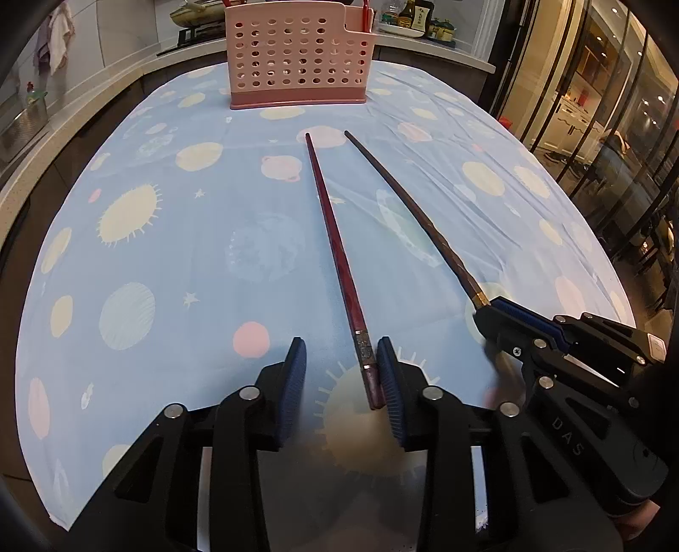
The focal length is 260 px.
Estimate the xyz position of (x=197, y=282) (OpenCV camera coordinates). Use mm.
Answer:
(-84, 4, 137)

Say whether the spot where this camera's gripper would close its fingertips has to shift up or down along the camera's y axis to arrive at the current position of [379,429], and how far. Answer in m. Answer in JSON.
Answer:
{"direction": "down", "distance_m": 0.037}

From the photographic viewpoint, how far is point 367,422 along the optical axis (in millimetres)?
108

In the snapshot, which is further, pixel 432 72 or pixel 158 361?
pixel 432 72

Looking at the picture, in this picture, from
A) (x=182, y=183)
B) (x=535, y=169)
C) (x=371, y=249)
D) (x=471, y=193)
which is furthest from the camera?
(x=535, y=169)

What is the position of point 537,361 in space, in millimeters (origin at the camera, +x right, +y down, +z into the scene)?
(90, 39, 90)

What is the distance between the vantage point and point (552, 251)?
18.7 centimetres

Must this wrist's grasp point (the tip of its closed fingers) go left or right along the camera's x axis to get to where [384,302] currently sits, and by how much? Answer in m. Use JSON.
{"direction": "right", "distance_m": 0.025}

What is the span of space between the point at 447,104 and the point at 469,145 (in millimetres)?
162

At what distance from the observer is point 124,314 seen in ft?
0.393

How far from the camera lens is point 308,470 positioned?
93 millimetres

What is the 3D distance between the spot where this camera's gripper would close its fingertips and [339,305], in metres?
0.021

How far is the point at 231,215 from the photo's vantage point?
0.167 metres

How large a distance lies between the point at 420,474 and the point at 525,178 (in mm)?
332

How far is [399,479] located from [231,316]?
0.119m

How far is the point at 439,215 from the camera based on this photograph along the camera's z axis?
18.7 centimetres

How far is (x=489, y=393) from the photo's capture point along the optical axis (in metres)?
0.118

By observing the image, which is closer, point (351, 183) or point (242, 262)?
point (242, 262)

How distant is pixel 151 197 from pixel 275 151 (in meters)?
0.117

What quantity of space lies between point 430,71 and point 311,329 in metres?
1.047

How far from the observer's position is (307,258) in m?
0.153

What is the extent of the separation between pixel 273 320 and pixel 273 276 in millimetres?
27

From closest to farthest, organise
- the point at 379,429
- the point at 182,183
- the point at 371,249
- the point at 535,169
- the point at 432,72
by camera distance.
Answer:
the point at 379,429 < the point at 371,249 < the point at 182,183 < the point at 535,169 < the point at 432,72

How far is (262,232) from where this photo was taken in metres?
0.161

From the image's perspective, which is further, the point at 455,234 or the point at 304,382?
the point at 455,234

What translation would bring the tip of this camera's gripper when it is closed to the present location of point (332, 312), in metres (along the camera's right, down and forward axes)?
(-0.004, -0.016, 0.006)

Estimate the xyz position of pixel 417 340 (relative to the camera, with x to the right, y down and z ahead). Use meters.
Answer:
(0.041, 0.035, 0.132)
